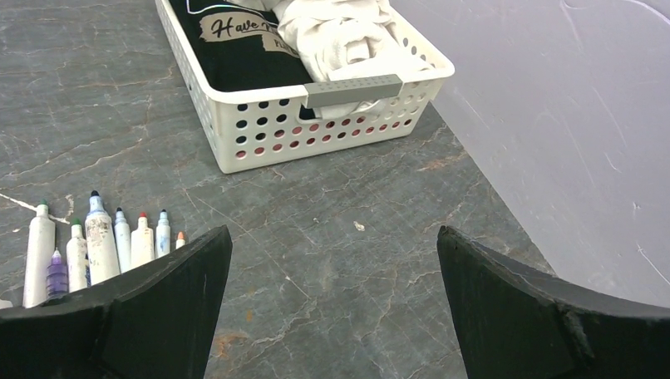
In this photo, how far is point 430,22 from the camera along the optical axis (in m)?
0.456

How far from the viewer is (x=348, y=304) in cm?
23.8

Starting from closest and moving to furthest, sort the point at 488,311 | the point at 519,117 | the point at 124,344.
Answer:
the point at 124,344 < the point at 488,311 < the point at 519,117

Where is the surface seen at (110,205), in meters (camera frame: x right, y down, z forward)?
(-0.157, 0.011, 0.251)

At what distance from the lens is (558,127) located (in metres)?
0.321

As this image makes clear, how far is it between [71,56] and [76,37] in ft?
0.109

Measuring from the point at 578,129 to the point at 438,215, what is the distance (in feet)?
0.464

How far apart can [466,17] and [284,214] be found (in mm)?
307

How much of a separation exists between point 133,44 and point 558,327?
0.439 metres

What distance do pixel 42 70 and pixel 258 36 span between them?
8.20 inches

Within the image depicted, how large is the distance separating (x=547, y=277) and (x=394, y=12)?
12.81 inches

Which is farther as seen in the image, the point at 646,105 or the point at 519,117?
the point at 519,117

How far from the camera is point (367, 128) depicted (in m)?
0.321

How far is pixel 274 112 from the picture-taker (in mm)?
255

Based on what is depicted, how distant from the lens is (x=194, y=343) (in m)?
0.110

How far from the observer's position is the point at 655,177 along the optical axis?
259 millimetres

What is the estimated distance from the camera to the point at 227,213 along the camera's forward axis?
0.870 ft

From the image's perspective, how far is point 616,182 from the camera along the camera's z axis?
11.15 inches

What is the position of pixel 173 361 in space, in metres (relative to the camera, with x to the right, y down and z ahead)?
(-0.044, 0.047, 0.096)

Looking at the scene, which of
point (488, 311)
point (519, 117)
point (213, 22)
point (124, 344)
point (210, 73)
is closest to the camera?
point (124, 344)

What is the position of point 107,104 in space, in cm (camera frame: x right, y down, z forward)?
(-19.9, -7.4, 31.4)

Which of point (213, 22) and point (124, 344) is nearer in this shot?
point (124, 344)
